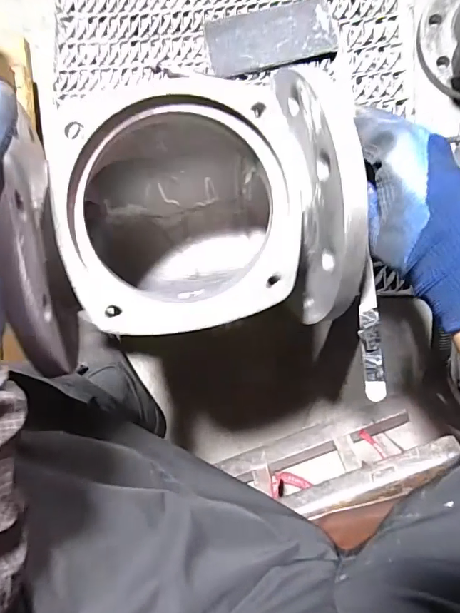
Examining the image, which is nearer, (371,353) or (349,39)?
(371,353)

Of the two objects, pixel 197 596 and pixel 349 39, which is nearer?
pixel 197 596

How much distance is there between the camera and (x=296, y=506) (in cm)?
43.3

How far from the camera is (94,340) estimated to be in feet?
2.13

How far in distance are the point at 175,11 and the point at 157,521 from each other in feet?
1.66

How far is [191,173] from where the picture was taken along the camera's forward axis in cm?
37.2

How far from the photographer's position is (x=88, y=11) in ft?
1.60

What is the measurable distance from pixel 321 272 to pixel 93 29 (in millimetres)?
396

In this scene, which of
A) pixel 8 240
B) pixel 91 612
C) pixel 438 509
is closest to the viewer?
pixel 8 240

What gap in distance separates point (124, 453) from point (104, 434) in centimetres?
3.1

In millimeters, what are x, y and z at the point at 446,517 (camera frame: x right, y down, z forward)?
(163, 159, 334)

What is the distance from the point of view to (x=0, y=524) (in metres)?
0.21

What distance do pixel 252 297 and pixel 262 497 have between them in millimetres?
207

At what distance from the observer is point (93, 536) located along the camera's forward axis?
284mm

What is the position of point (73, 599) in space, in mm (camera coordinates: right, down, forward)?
(-92, 172, 258)

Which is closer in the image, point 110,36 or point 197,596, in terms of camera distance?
point 197,596

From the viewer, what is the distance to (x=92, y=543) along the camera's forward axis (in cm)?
28.2

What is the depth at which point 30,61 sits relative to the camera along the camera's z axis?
691 millimetres

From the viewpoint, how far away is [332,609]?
0.919ft

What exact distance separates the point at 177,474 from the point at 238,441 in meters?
0.31

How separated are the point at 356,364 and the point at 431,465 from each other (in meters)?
0.24

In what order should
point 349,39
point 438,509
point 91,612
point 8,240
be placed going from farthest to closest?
point 349,39, point 438,509, point 91,612, point 8,240

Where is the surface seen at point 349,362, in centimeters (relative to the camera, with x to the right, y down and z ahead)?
(17.5, 8.1, 64.4)
